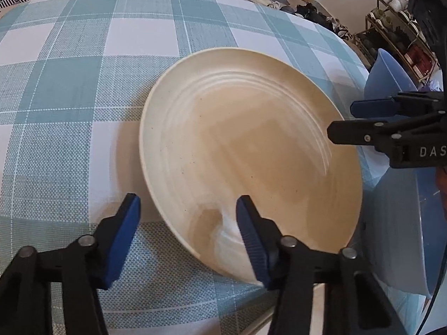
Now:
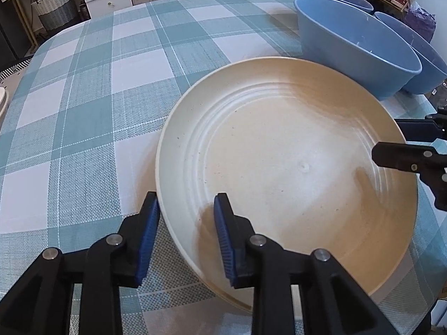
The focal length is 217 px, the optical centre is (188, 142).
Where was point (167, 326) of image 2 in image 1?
out of view
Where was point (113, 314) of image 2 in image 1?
on the gripper
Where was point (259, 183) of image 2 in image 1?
out of view
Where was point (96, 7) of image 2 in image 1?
out of view
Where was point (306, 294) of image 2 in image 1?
on the gripper
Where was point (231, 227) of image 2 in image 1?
on the gripper
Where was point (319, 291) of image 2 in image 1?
on the gripper
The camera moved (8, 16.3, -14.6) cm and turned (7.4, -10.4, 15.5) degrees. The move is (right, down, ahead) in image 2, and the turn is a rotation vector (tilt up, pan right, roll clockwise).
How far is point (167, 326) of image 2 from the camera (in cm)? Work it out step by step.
In image 1: out of view, so can't triangulate
Estimated depth ≈ 12.2 cm
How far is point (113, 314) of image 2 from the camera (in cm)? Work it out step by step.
In image 1: it moves with the camera, so can't triangulate
Estimated depth ≈ 4.4 cm
